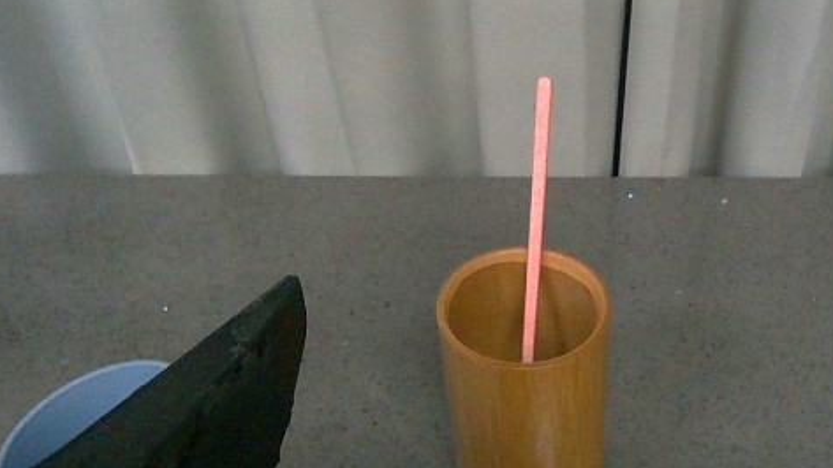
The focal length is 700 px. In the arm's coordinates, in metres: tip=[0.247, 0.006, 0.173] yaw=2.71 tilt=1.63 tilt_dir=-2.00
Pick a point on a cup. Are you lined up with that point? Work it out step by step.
Cup: at (529, 421)
Spot straight below the gripper: below the image
Offset right in the image ≈ -0.011 m
Offset up in the image ≈ 0.138 m
Image right, in the arm's axes = (cos(yaw), sin(yaw)) = (cos(2.71), sin(2.71)) = (-0.908, 0.418)
Image up, in the arm's axes = (-sin(yaw), cos(yaw)) = (-0.418, -0.908)
Move = offset right · image right + offset up · image up = -0.011 · (-0.908, 0.418) + 0.138 · (-0.418, -0.908) = (-0.048, -0.130) m
New position = tip + move = (0.247, 0.006) + (-0.048, -0.130) = (0.199, -0.124) m
Length of the move = √((-0.048)² + (-0.130)²) = 0.139 m
Lined up (within 0.02 m)? 0.139 ≥ 0.02, so no
